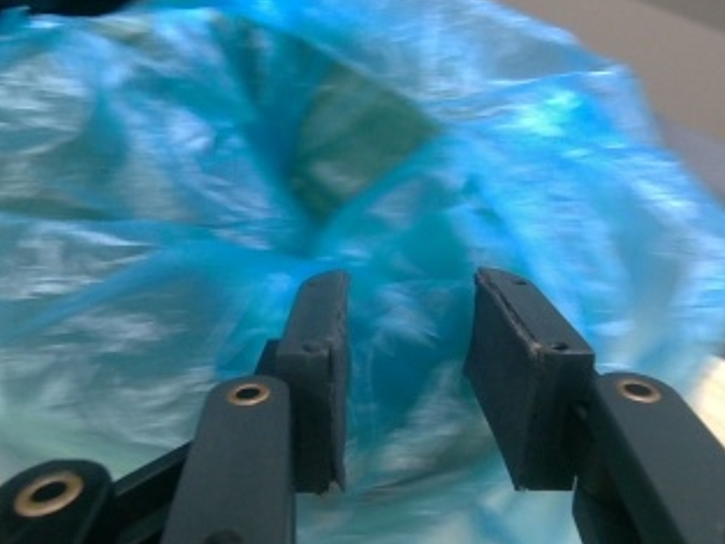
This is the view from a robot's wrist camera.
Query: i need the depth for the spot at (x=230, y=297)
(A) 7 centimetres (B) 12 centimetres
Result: (B) 12 centimetres
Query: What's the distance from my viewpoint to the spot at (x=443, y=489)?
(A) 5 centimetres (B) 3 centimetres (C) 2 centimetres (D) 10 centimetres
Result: (D) 10 centimetres
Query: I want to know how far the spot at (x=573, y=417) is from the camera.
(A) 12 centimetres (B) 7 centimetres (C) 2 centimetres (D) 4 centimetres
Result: (B) 7 centimetres
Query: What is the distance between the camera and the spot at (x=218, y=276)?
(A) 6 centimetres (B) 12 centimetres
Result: (B) 12 centimetres
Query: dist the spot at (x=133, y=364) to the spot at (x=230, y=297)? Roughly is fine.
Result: 3 centimetres
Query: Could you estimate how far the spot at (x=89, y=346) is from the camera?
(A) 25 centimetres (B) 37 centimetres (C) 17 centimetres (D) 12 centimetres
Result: (D) 12 centimetres
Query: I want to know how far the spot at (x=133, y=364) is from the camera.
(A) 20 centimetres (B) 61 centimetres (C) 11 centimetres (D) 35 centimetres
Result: (C) 11 centimetres
